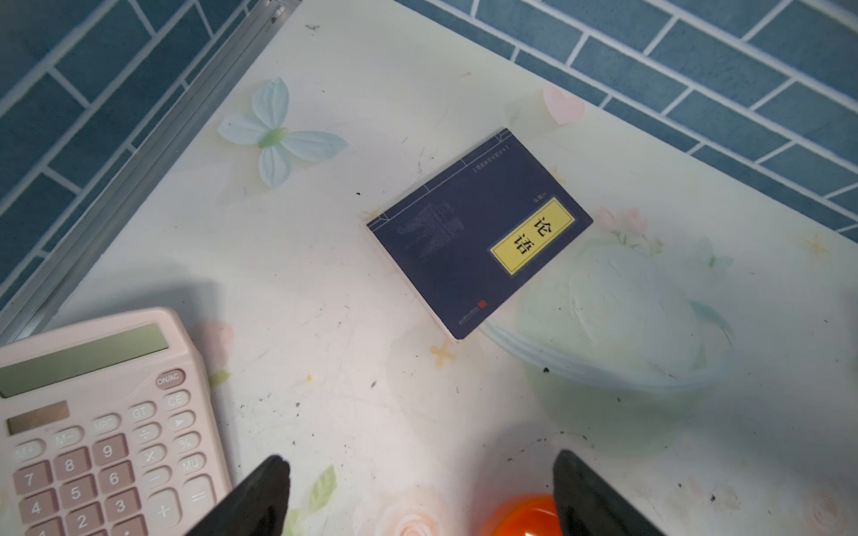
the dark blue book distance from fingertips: 21.7 centimetres.
